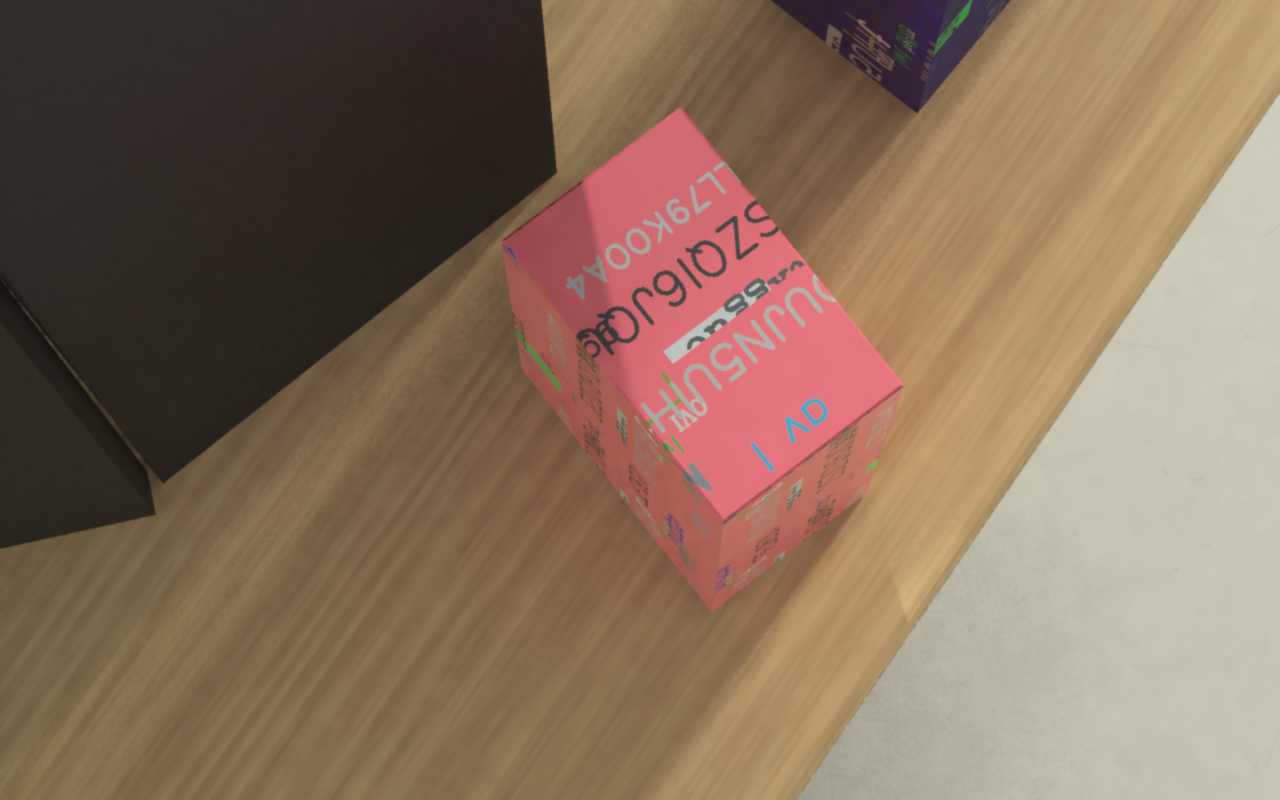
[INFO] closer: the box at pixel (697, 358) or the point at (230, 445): The box at pixel (697, 358)
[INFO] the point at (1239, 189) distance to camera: 81.2 inches
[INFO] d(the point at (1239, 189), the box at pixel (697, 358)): 45.8 inches
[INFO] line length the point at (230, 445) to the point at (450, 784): 5.0 inches
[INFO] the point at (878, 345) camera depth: 44.2 inches
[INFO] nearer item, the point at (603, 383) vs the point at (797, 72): The point at (603, 383)
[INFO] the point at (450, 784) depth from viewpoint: 43.1 inches
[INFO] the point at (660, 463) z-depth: 38.3 inches
